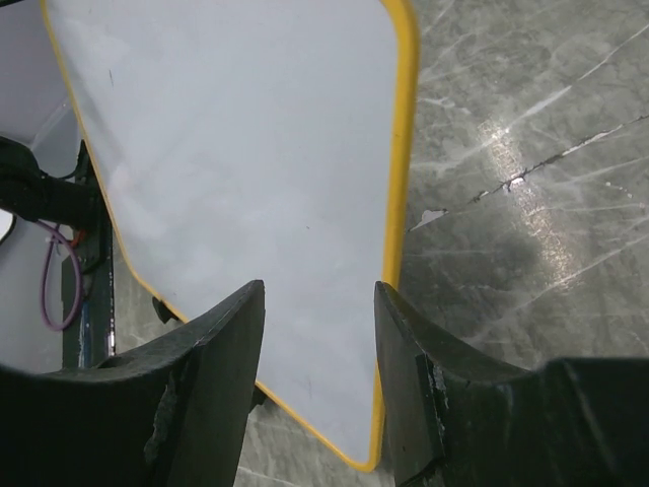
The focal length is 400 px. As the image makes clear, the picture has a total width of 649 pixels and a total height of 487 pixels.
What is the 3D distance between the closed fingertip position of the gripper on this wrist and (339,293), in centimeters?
4.9

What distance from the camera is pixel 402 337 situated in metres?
0.093

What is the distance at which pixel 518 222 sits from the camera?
264 mm

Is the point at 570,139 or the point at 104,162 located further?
the point at 104,162

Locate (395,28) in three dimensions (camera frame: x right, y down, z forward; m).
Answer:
(0.020, -0.066, 0.124)

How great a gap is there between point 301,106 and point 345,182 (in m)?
0.037

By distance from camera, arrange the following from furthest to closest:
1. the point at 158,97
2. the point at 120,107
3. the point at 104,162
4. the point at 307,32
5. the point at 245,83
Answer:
the point at 104,162, the point at 120,107, the point at 158,97, the point at 245,83, the point at 307,32

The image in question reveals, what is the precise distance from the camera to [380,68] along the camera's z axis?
13.3 centimetres

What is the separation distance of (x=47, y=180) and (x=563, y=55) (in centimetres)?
60.3

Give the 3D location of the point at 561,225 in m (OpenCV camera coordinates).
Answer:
(0.144, -0.010, 0.249)

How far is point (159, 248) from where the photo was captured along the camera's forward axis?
35.9 cm

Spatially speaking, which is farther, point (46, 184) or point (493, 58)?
point (46, 184)

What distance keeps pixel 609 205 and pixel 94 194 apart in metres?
0.620

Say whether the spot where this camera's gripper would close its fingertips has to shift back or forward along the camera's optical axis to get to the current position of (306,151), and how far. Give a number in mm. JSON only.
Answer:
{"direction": "forward", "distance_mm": 25}

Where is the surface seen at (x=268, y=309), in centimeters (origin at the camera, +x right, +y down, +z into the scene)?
(-4.1, 4.4, 25.6)

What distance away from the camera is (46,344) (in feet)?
1.910

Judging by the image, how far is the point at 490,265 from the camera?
0.268 metres

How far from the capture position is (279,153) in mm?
189

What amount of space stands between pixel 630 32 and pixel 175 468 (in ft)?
1.088

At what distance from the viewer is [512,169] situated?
0.273 metres

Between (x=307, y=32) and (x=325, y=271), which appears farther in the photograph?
(x=325, y=271)

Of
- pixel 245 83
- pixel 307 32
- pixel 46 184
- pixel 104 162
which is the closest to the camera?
pixel 307 32

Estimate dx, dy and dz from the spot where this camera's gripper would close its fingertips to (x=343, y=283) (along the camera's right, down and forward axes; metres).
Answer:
(0.010, 0.002, 0.042)

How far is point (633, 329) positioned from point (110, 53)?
37.1 cm

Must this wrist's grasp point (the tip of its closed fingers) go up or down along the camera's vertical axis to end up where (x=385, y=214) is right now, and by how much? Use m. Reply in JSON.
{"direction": "up", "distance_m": 0.029}

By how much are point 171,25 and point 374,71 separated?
139mm

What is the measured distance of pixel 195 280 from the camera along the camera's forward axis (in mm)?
328
